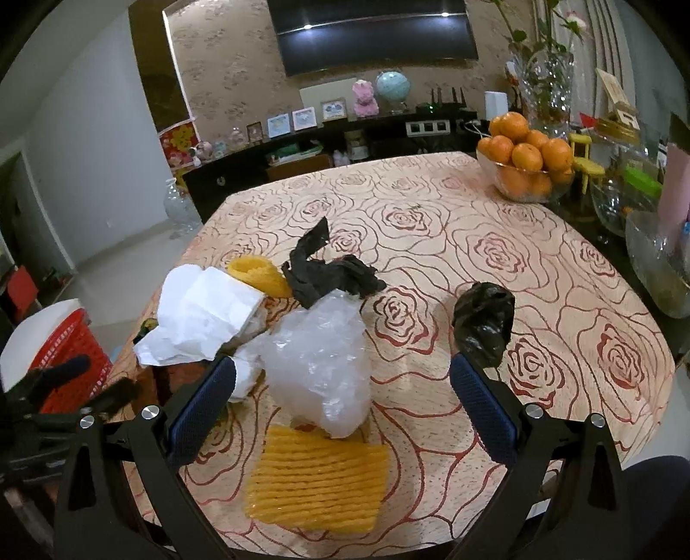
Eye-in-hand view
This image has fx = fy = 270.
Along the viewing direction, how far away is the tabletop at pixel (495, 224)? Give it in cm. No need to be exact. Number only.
31

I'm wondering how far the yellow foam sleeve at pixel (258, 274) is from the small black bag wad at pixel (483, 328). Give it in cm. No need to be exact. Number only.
18

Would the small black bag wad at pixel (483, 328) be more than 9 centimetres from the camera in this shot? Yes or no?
yes

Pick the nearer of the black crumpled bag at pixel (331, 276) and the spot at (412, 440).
spot at (412, 440)

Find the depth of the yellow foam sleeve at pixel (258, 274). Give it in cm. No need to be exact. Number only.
21

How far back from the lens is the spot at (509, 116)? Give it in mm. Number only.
284

